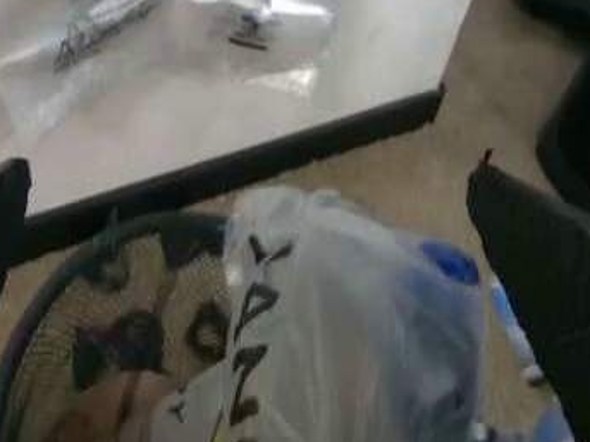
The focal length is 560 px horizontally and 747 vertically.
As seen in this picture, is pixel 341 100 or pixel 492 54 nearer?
pixel 341 100

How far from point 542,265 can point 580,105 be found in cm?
85.0

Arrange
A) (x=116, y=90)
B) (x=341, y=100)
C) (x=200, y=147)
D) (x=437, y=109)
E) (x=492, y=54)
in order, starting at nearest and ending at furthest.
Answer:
(x=116, y=90) → (x=200, y=147) → (x=341, y=100) → (x=437, y=109) → (x=492, y=54)

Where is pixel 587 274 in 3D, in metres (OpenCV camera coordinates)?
(0.046, 0.006, 0.099)

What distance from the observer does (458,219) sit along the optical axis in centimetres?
84.0

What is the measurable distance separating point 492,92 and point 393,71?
304mm

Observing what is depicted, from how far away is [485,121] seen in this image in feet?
3.236

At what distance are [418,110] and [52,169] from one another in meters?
0.570

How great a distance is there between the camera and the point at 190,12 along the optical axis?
1.646 feet

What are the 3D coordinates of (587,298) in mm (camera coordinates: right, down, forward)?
(46, 9, 99)

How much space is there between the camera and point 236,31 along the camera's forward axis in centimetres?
51.6

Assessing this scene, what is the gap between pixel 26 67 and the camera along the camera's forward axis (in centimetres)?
40.8

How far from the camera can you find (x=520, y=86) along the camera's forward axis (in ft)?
3.506

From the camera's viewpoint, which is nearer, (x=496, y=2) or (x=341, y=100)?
(x=341, y=100)

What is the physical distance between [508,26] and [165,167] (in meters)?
0.807

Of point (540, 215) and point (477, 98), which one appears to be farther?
point (477, 98)

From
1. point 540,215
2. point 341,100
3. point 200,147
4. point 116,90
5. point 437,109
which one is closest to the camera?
point 540,215

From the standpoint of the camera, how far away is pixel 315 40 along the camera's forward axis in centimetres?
53.4

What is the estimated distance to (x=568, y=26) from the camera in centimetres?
119.8

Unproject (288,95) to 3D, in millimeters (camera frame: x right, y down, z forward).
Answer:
(-10, -120, 713)

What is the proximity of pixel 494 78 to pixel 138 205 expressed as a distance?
700 mm

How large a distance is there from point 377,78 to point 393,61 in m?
0.027

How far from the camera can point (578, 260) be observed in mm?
100
